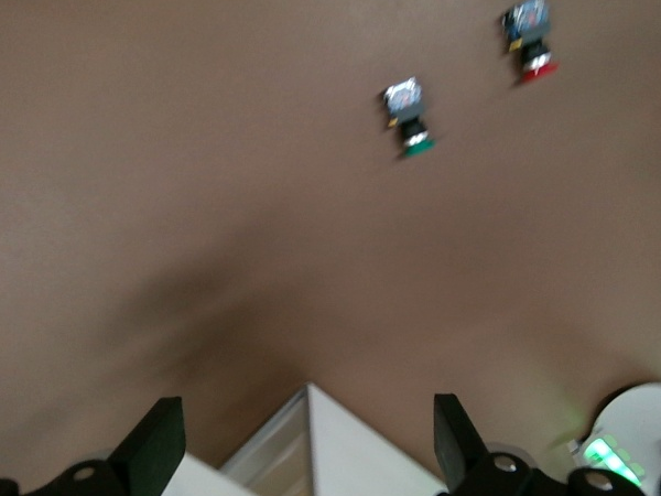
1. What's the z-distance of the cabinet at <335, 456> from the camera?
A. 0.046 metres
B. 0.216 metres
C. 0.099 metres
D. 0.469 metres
D.
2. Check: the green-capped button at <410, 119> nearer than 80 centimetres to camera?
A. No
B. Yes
B.
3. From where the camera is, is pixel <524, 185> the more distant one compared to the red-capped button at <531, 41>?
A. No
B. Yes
B.
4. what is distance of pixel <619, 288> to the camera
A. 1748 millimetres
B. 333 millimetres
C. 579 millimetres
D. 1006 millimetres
C.
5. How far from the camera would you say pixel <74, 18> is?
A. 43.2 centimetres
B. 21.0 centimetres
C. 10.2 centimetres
A.
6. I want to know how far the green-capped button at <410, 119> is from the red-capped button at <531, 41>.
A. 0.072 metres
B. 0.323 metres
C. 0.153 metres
C.
